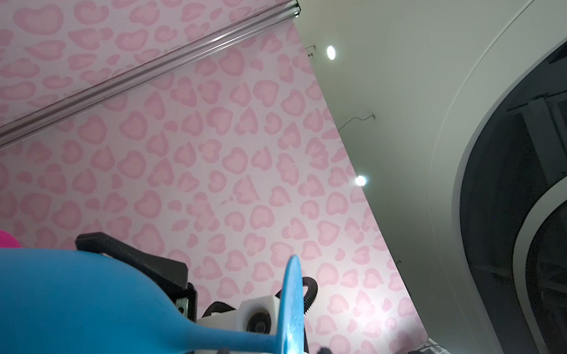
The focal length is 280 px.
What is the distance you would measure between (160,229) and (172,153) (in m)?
0.200

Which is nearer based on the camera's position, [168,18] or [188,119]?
[168,18]

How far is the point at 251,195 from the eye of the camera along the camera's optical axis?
810mm

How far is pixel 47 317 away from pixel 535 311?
8.767 ft

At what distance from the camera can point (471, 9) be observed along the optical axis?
5.051 ft

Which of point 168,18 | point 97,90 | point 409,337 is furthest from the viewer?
point 409,337

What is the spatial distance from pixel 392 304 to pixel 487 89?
4.407 feet

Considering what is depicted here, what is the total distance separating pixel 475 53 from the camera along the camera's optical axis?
1599 mm

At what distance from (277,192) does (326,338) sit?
0.438 meters

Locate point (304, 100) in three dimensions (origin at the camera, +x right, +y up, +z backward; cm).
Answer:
(5.8, 20.8, -85.3)

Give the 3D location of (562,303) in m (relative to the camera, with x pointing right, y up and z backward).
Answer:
(1.845, -0.787, -1.880)

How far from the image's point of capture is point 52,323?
0.307 ft

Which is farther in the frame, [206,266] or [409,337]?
[409,337]

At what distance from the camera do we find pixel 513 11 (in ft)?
4.530

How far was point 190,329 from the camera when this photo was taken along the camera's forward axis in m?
0.109

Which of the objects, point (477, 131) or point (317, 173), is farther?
point (477, 131)

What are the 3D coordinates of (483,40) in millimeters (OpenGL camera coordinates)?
(1014, 642, -1536)

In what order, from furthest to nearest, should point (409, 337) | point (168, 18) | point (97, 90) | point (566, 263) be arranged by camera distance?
point (566, 263) → point (409, 337) → point (97, 90) → point (168, 18)

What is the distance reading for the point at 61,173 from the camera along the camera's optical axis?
0.716m

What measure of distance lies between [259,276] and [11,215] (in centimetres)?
66.3

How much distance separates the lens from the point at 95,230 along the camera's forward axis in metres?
0.725

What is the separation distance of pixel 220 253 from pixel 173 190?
0.212 metres

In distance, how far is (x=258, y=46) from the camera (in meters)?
0.829
